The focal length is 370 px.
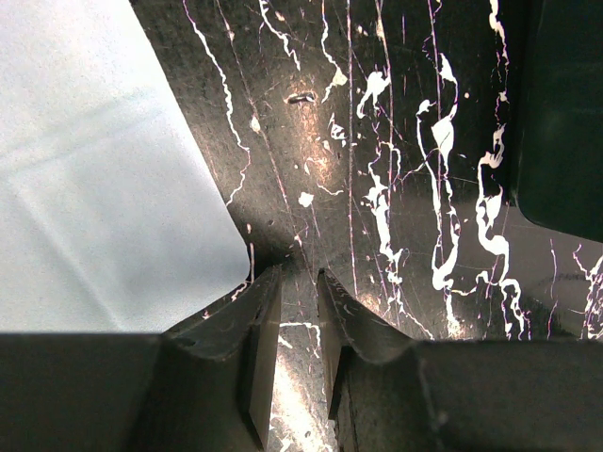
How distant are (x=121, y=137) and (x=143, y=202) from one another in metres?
0.021

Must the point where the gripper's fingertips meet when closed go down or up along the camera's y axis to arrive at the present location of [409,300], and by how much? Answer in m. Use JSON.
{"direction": "down", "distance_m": 0.019}

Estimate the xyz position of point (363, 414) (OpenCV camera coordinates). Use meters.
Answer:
(0.010, 0.030, 0.059)

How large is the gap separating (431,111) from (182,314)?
0.140 metres

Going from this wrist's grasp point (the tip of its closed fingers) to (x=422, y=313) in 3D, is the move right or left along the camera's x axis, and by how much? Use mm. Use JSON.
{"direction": "right", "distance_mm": 69}

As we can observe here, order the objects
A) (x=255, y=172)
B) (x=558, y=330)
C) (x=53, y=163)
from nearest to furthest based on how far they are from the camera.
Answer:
(x=53, y=163)
(x=255, y=172)
(x=558, y=330)

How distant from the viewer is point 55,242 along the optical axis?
11.2 cm

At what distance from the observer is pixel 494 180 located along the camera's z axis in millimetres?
205

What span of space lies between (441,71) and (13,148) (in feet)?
0.545

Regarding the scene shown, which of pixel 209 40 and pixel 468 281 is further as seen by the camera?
pixel 468 281

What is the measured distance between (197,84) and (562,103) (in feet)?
0.527

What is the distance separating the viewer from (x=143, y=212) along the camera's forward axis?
12.2cm

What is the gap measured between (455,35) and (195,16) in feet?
0.385

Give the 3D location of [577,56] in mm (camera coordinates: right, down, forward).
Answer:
(118, -74, 156)

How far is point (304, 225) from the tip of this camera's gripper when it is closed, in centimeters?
2.2

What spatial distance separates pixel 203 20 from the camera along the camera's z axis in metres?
0.116

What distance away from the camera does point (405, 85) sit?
0.160 metres

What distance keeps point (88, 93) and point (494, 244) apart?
0.218 metres

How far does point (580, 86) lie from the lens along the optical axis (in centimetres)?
15.7

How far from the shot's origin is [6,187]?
0.103 metres

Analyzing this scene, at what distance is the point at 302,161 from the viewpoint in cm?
14.6

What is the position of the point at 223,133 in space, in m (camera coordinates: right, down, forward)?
(-0.028, -0.034, 0.128)

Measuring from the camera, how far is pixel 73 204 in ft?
0.366

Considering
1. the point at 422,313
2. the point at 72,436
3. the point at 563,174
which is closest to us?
the point at 72,436

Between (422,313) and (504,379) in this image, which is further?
(422,313)

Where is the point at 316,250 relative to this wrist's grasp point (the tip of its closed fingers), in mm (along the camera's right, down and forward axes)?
(8, -10, 10)
